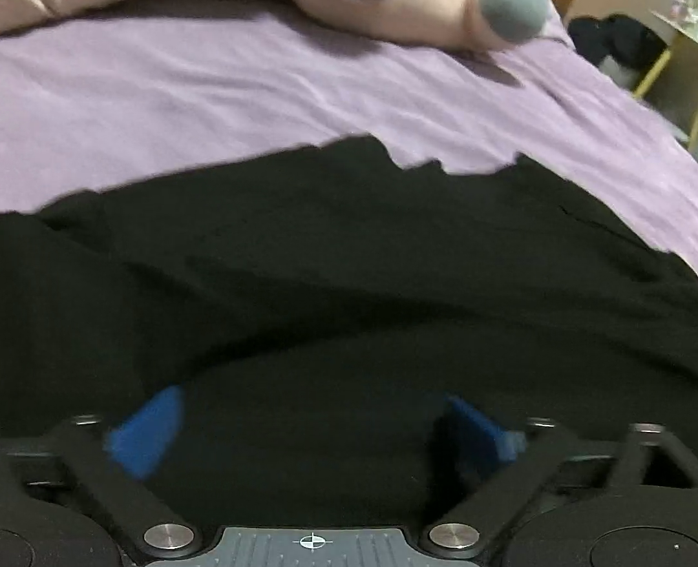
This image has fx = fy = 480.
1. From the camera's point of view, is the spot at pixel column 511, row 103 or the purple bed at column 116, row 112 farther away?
The spot at pixel column 511, row 103
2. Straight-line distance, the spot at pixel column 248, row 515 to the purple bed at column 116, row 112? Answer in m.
0.259 meters
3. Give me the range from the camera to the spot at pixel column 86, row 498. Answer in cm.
6.7 centimeters
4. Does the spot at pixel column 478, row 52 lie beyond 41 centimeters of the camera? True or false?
True
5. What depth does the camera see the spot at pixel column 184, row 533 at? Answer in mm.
60 millimeters
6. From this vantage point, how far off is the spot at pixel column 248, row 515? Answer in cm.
12.7 centimeters
